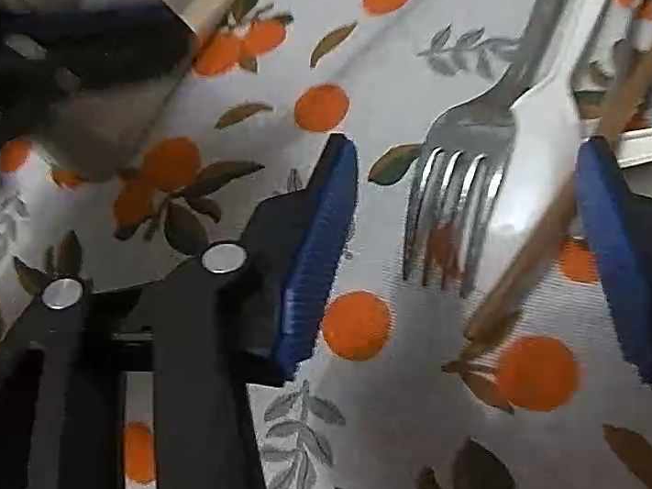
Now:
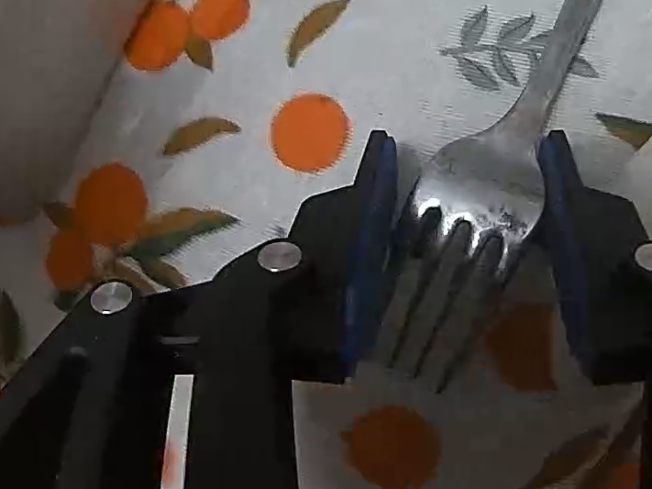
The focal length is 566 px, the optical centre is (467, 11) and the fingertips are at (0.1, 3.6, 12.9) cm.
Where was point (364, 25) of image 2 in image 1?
[365, 40]
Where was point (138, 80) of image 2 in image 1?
[200, 82]
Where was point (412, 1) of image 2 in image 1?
[399, 23]
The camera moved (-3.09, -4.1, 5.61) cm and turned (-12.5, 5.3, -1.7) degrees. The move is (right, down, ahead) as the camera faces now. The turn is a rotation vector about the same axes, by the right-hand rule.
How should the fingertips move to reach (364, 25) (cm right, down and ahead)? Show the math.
Same point in image 1: (365, 40)
Lens distortion: small
Without the rotation = (365, 40) rotated by (12.5, -5.3, 1.7) degrees = (309, -89)
Shift in y = -89 − 25 = -114 px
Pixels from centre = -89 − 11 = -100 px
Depth = (focal length × move down − pixels from centre × move ahead) / shift = (566 × (-4.1) − (-100) × 5.61) / (-114) = (-2320.6 − (-561)) / (-114) = -1759.6 / (-114) = 15.4 cm
Right of the camera = (x − centre x) × depth / focal length = (364 − 467) × 15.4 / 566 = -2.8 cm
Down from the camera = (y − centre y) × depth / focal length = (25 − 11) × 15.4 / 566 = 0.4 cm
From the fingertips = (right, down, depth) − fingertips = (-2.8, 0.4, 15.4) − (0.1, 3.6, 12.9) = (-2.9, -3.2, 2.5) cm
If I closed now, would that point be between the fingertips? no
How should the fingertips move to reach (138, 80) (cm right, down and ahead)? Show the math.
Same point in image 1: (200, 82)
Lens distortion: significant, but it mostly cancels in the depth
Without the rotation = (200, 82) rotated by (12.5, -5.3, 1.7) degrees = (133, -51)
Shift in y = -51 − 80 = -131 px
Pixels from centre = -51 − 11 = -62 px
Depth = (focal length × move down − pixels from centre × move ahead) / shift = (566 × (-4.1) − (-62) × 5.61) / (-131) = (-2320.6 − (-347.82)) / (-131) = -1972.78 / (-131) = 15.1 cm
Right of the camera ≈ -10.1 cm
Down from the camera ≈ 2.1 cm
From the fingertips = (right, down, depth) − fingertips = (-10.1, 2.1, 15.1) − (0.1, 3.6, 12.9) = (-10.2, -1.5, 2.2) cm
If I closed now, would that point be between the fingertips? no
